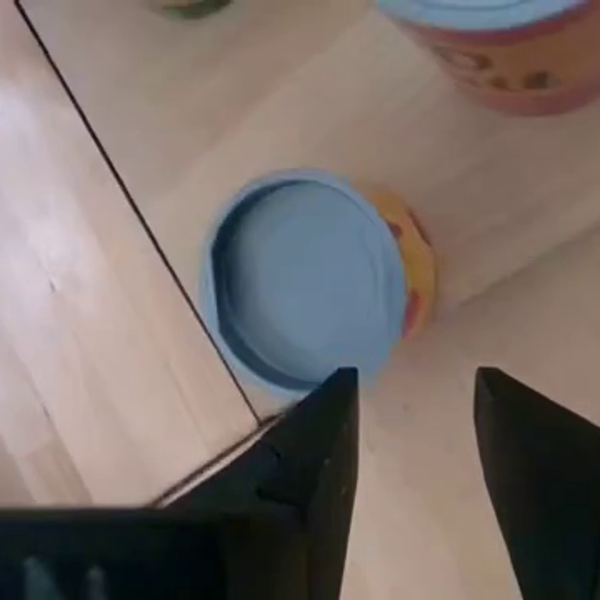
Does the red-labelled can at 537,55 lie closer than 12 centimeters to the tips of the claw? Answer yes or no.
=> Yes
